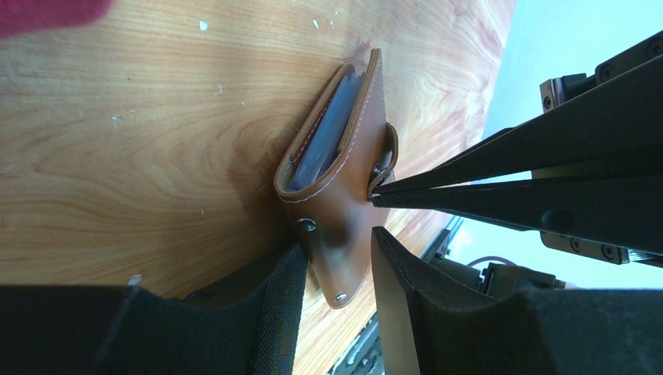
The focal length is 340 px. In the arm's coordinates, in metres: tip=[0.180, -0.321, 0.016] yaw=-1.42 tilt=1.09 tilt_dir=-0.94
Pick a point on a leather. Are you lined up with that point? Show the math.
Leather: pixel (332, 202)
Going straight down, the gripper lands at: (335, 232)
Offset right in the image: about -0.024 m
Offset up in the image: about 0.029 m
Image right, in the arm's axes = (cos(yaw), sin(yaw)) = (cos(-1.42), sin(-1.42)) = (0.150, -0.989)
Image up, in the arm's axes = (-sin(yaw), cos(yaw)) = (0.989, 0.150)
Move = offset right * image right + offset up * image up = -0.024 * (0.150, -0.989) + 0.029 * (0.989, 0.150) = (0.025, 0.028) m
New position = tip + move = (0.180, -0.321) + (0.025, 0.028) = (0.205, -0.293) m
Distance to move = sqrt(0.025^2 + 0.028^2) = 0.038 m
Lined up (within 0.02 m)? 0.038 >= 0.02, so no
